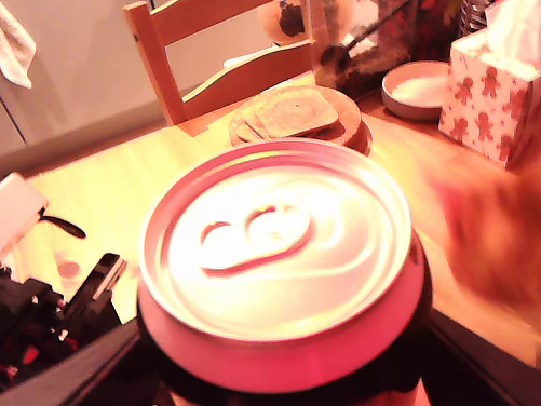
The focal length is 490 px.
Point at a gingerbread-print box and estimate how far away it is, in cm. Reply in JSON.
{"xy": [504, 99], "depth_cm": 55.2}
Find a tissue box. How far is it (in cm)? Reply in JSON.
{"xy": [424, 26], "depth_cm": 75.1}
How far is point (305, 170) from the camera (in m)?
0.11
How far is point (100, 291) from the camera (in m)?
0.31
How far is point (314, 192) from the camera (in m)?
0.11
